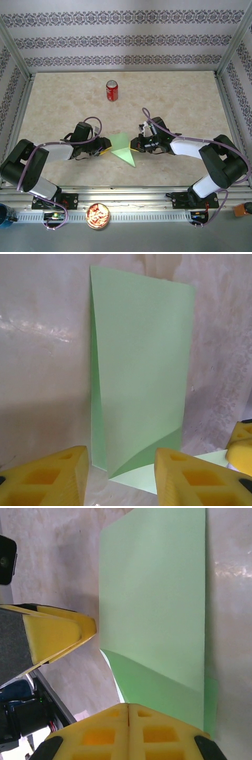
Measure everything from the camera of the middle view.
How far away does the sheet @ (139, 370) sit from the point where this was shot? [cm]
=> That's 12 cm.
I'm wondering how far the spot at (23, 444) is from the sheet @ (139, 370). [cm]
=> Somewhere around 7 cm.
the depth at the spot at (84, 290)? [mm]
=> The depth is 80 mm.
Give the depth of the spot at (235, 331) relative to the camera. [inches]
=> 11 in.
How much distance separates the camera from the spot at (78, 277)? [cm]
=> Close to 8 cm.
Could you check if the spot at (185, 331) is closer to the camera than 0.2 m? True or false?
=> True
